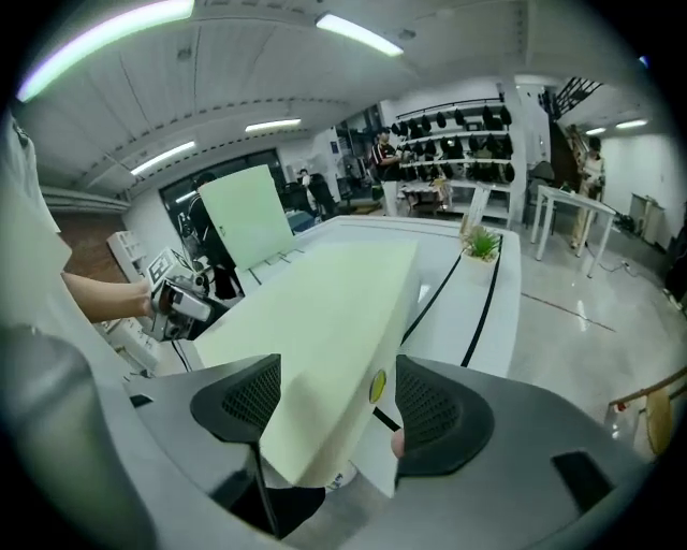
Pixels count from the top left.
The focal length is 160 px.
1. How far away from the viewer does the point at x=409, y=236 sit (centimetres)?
44.9 centimetres
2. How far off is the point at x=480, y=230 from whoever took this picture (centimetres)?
25.5 centimetres
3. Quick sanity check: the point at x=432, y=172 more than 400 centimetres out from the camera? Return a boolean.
false
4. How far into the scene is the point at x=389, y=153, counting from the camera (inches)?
85.6 inches
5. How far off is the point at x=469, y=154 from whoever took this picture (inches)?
69.5 inches
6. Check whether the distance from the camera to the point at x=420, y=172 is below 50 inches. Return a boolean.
false
